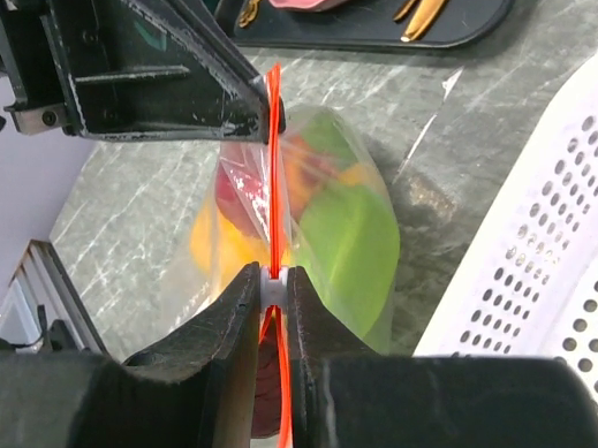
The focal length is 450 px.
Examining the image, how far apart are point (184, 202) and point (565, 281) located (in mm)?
380

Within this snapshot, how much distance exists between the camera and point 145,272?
521 mm

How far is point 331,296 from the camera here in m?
0.234

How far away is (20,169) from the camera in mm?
678

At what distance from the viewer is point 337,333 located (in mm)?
89

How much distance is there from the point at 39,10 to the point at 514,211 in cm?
21.3

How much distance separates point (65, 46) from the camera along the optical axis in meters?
0.164

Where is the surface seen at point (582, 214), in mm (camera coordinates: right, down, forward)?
(153, -5, 245)

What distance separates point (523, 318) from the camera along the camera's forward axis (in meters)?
0.251

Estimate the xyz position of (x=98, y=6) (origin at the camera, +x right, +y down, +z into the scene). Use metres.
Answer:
(-0.076, -0.083, 0.168)

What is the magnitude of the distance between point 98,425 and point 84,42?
17.1 centimetres

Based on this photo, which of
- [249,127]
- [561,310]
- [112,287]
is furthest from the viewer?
[112,287]

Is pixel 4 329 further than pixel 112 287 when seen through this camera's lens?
Yes

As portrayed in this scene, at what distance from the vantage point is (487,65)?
32.3 centimetres

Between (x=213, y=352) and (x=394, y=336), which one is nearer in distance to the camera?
(x=213, y=352)

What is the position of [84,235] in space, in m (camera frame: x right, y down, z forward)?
(-0.307, 0.016, 0.640)

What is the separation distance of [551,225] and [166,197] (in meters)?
0.416

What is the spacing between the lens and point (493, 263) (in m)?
0.214

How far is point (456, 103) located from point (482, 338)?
178 millimetres

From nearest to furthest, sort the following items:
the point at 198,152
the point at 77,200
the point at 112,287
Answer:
the point at 198,152 → the point at 112,287 → the point at 77,200

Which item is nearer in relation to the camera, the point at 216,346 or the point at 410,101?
the point at 216,346

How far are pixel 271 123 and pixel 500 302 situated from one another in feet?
0.508

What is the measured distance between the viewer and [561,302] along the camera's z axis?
25.4 centimetres
